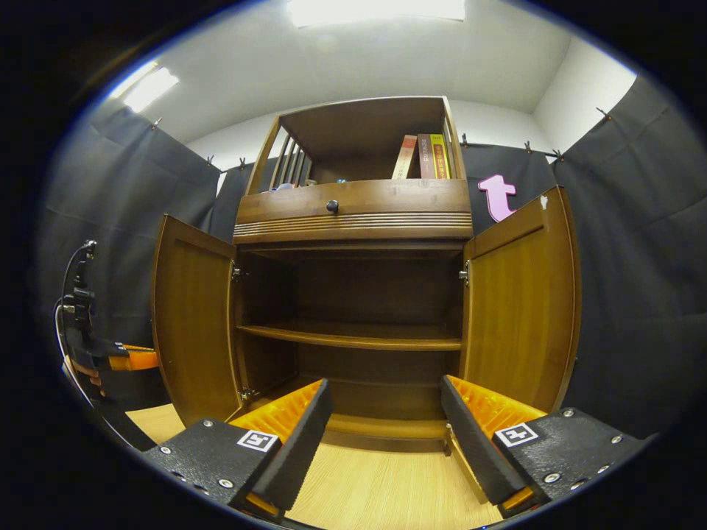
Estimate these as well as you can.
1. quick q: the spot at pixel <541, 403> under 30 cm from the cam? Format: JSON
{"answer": true}
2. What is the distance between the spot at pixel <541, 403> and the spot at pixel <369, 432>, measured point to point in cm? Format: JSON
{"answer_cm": 46.0}
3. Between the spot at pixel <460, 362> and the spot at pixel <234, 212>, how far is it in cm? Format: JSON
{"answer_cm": 130.8}
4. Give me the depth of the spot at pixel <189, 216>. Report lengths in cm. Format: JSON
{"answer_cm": 109.0}
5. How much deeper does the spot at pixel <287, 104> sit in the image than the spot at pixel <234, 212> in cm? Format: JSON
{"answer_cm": 54.0}
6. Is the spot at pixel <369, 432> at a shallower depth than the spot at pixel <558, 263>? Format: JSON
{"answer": false}
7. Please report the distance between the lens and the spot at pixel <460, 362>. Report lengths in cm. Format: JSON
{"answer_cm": 43.8}
